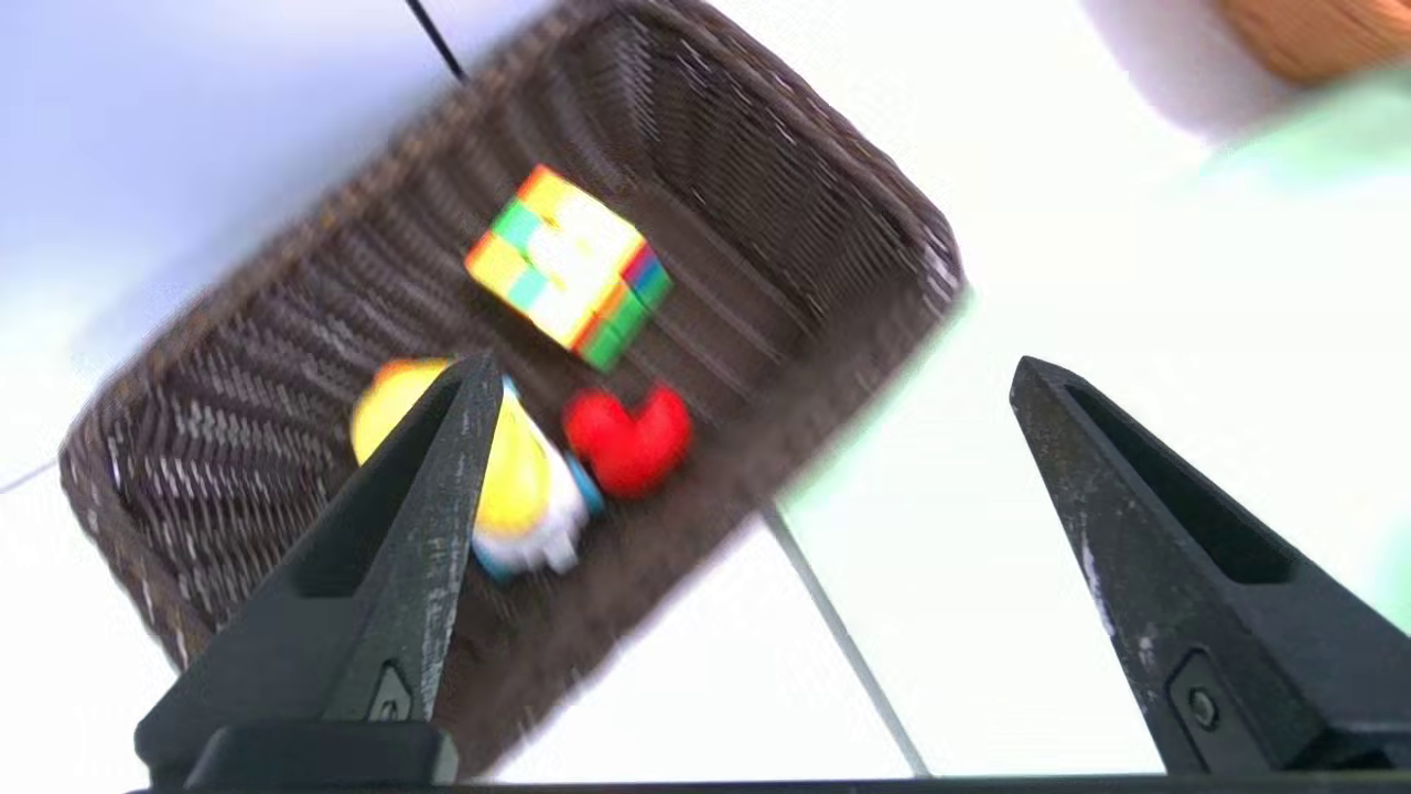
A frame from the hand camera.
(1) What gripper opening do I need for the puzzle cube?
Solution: 0.081 metres.
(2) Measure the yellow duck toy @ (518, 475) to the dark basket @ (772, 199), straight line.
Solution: 0.160 metres.
